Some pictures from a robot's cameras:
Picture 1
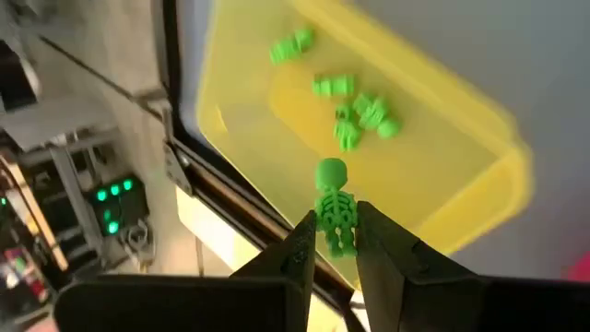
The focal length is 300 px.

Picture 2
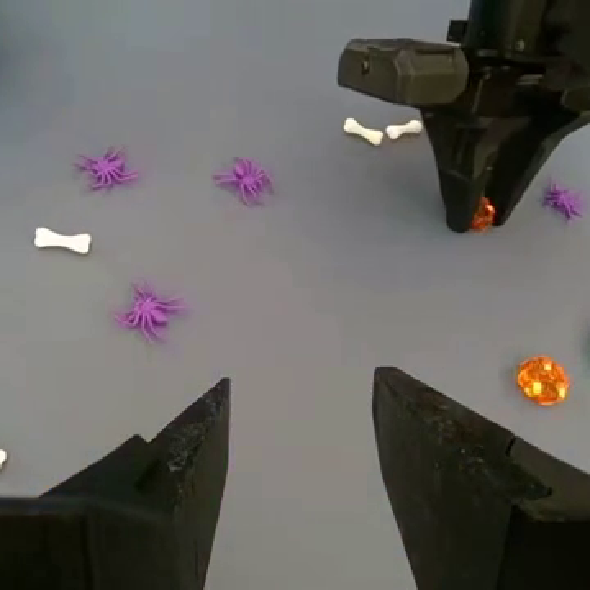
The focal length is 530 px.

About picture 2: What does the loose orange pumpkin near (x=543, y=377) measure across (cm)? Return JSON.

{"estimate_cm": 2.5}

